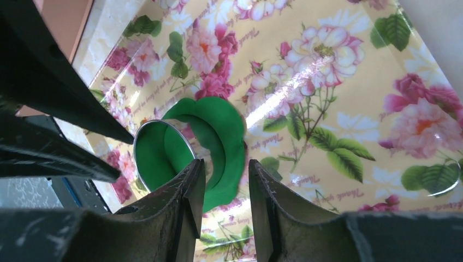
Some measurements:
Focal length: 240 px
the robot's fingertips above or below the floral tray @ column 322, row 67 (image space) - below
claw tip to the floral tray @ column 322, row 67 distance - 8.2 centimetres
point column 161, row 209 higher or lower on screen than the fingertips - lower
